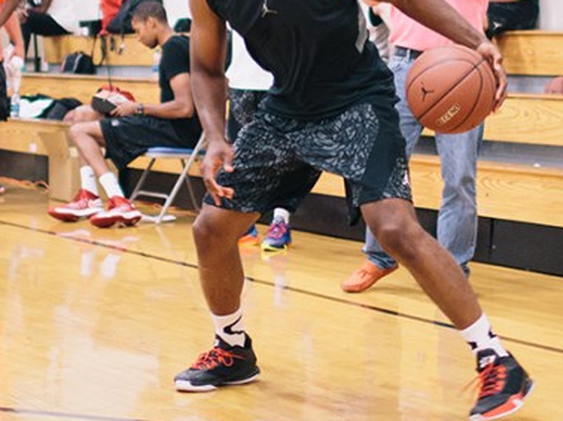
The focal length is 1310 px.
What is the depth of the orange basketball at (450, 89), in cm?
410.9
